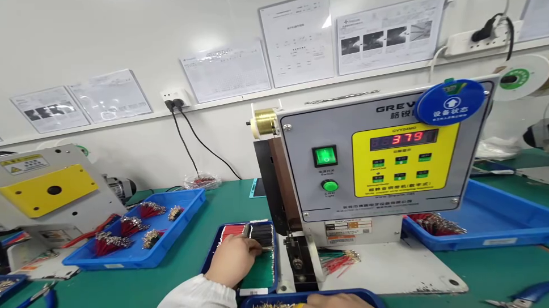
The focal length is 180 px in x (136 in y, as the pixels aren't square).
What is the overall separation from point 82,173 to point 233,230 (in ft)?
1.599

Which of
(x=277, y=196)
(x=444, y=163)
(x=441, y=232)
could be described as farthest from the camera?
(x=441, y=232)

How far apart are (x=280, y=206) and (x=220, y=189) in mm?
565

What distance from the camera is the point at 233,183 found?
32.08 inches

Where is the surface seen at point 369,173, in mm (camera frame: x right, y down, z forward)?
(106, 30, 213)

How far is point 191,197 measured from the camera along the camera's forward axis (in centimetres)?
68.5

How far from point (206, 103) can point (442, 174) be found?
727mm

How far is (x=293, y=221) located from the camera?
28.6cm

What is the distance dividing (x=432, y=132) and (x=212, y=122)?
0.682 meters

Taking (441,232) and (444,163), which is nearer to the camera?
(444,163)

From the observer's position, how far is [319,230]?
0.373m

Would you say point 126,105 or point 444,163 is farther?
point 126,105

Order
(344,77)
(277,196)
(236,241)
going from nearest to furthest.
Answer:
(277,196) < (236,241) < (344,77)

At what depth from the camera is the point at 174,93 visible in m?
0.637

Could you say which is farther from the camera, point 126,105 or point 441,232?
point 126,105

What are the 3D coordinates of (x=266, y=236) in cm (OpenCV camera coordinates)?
(-2.1, 27.9, 44.1)

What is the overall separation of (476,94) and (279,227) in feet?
0.961

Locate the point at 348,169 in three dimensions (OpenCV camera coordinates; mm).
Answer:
(83, 23, 210)

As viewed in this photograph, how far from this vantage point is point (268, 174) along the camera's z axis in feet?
0.916

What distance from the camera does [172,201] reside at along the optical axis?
2.270 feet

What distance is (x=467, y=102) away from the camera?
17.4cm

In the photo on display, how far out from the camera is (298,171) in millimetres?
211

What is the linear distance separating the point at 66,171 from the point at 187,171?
472mm
